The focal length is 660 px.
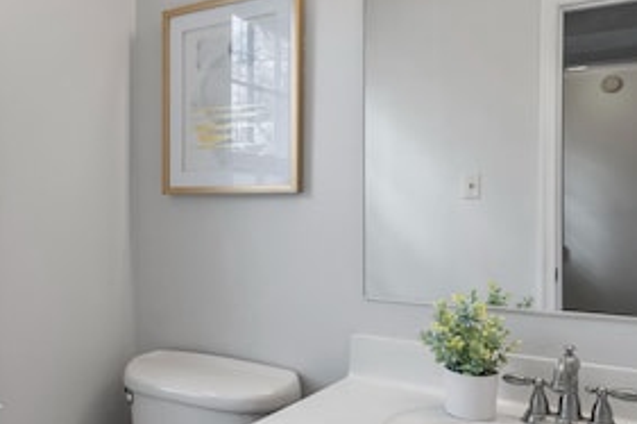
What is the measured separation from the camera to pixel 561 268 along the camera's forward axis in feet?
5.06

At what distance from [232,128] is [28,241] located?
0.65 metres

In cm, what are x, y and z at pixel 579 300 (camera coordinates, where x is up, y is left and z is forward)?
(-19, -52, 153)

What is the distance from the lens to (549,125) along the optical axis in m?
1.55

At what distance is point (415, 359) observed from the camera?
5.34ft

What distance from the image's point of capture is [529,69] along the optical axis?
5.16 feet

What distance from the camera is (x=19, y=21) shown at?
1.62 metres

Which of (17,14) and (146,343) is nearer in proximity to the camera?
(17,14)

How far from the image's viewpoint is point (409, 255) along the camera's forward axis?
5.46ft

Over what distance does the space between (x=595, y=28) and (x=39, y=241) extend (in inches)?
54.6

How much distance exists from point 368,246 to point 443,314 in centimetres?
30

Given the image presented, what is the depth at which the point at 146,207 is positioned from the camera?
200cm

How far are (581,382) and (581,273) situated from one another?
0.73 ft

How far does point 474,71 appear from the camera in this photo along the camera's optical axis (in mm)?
1619

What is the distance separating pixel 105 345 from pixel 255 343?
474mm

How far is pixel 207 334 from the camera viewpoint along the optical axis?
1909mm

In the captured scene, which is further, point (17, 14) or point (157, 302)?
point (157, 302)

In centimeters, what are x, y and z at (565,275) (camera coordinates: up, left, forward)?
(-14, -49, 154)

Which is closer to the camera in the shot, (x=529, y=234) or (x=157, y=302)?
(x=529, y=234)

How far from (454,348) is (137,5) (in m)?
1.40

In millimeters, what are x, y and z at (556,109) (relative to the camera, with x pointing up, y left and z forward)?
(212, -474, 1541)
